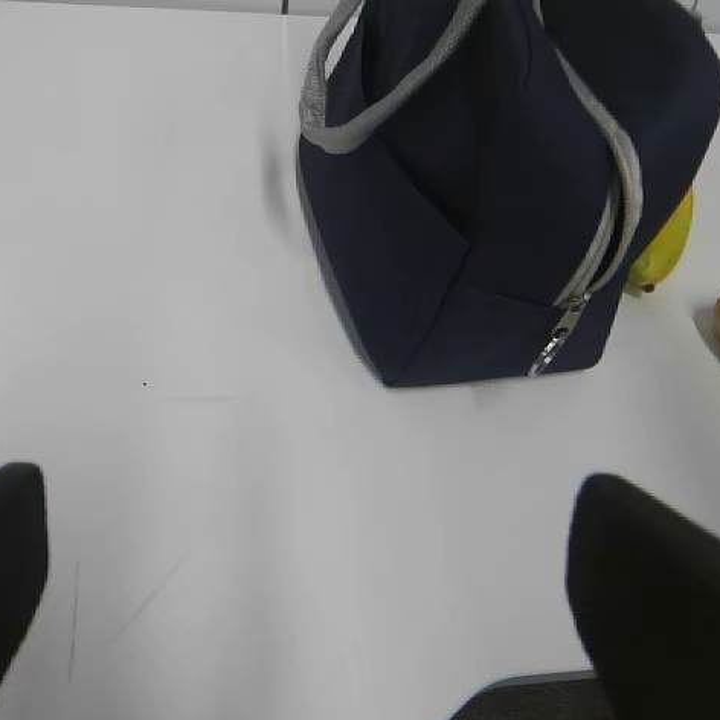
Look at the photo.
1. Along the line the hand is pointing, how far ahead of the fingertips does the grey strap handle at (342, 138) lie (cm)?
32.2 centimetres
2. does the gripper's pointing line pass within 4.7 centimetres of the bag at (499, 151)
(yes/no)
No
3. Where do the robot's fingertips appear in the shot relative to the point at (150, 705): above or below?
Above
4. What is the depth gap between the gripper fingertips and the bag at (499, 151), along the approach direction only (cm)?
23.1 centimetres
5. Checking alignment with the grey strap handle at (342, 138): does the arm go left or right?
Right
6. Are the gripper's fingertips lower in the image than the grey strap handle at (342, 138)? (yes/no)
Yes
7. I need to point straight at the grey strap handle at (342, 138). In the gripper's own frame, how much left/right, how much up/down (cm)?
Right 1.9 centimetres; up 2.9 centimetres
